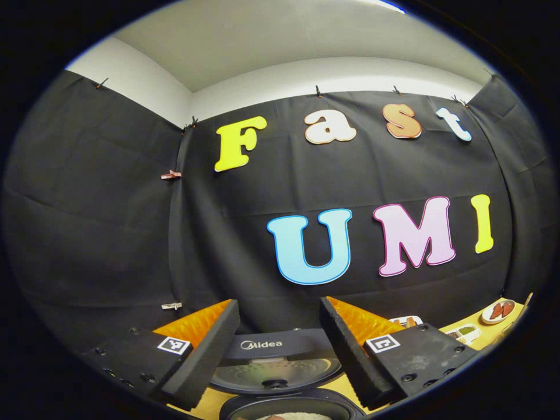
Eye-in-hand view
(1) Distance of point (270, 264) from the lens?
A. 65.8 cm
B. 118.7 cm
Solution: A
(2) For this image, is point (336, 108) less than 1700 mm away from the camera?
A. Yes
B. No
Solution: A
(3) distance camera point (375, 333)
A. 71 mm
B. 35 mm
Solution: A
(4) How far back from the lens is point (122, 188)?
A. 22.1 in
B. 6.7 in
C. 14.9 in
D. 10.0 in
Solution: A
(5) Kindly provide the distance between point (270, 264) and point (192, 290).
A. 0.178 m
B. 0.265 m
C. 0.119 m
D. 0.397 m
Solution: D
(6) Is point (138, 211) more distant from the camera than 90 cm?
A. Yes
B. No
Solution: B
